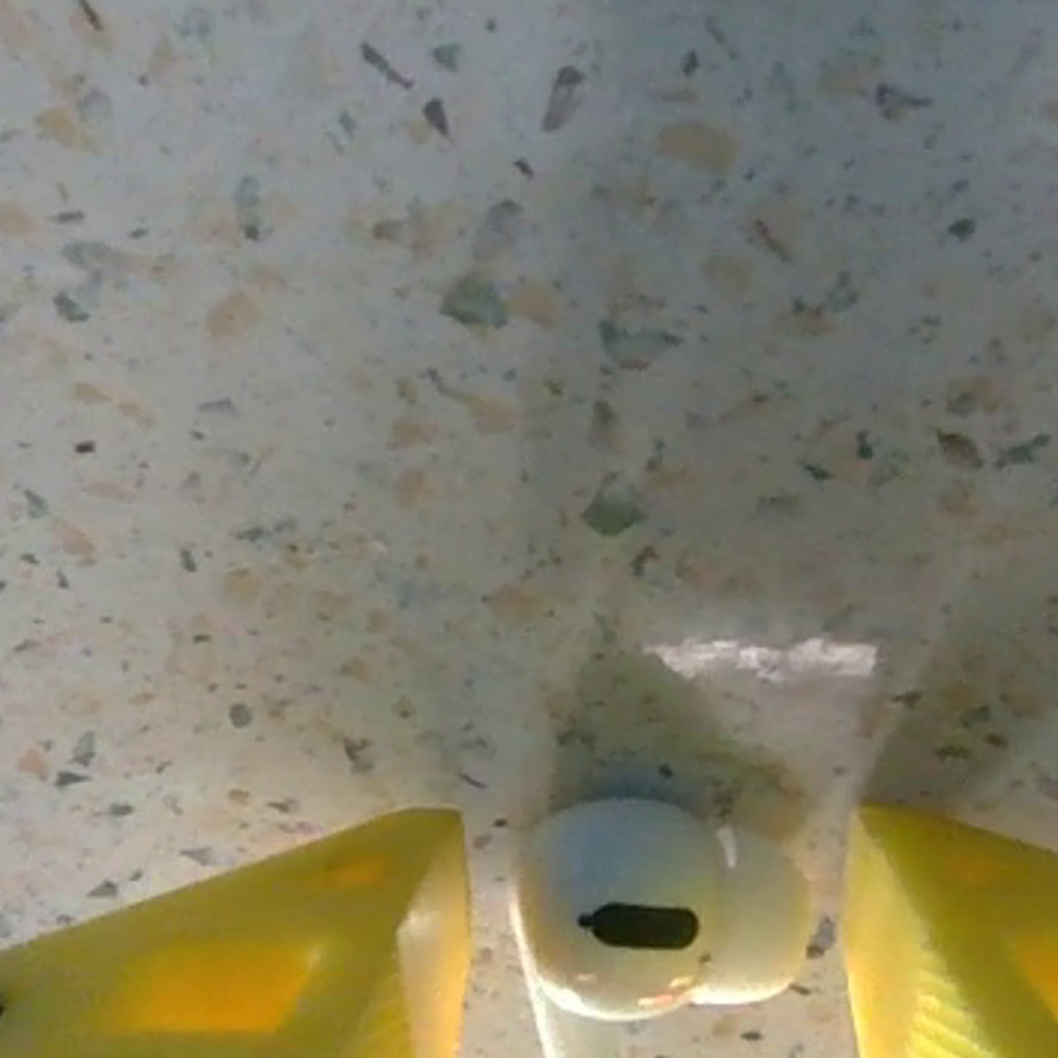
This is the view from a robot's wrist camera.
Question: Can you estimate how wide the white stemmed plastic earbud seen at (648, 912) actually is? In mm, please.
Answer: Best guess: 21 mm.

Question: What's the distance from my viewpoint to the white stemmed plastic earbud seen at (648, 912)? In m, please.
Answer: It's about 0.084 m away.

